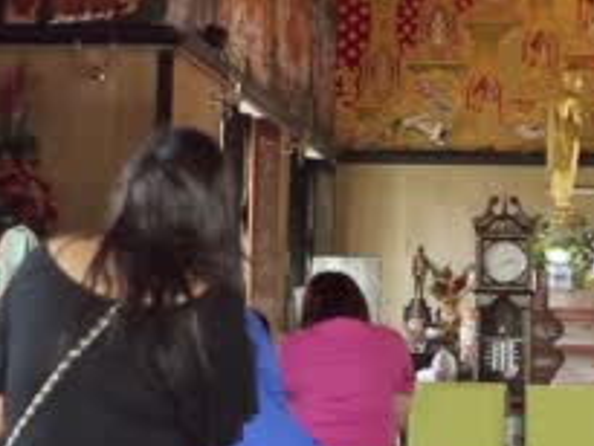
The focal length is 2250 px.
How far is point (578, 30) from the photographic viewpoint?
75.3 feet

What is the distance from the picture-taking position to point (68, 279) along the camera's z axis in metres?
3.98

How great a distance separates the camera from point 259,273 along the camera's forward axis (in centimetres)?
2069

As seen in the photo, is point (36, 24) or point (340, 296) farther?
point (36, 24)

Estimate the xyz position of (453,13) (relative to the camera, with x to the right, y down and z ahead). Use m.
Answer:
(1.61, -2.16, 23.06)

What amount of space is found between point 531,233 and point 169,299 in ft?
34.8

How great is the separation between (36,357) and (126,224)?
1.02ft

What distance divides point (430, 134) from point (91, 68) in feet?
25.2

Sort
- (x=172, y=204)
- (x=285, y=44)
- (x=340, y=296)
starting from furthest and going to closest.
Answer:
(x=285, y=44) → (x=340, y=296) → (x=172, y=204)

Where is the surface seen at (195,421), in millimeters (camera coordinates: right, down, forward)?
(-185, 363, 4109)

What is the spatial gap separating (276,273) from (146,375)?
17474 millimetres

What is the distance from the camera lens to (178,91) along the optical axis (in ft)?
52.6

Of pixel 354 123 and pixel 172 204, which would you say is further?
pixel 354 123

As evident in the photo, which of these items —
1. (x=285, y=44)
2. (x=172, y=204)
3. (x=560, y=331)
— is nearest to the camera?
(x=172, y=204)

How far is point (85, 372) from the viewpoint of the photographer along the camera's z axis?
157 inches

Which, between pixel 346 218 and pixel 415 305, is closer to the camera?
pixel 415 305

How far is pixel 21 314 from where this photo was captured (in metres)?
4.05

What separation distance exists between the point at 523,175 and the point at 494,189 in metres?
0.33

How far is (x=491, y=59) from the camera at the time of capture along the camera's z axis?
22961 millimetres

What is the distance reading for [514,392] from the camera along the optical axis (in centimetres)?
1400

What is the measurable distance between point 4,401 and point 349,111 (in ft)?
62.8

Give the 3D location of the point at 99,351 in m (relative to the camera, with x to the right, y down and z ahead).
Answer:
(-0.35, 0.23, 3.98)

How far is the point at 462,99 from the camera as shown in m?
23.0
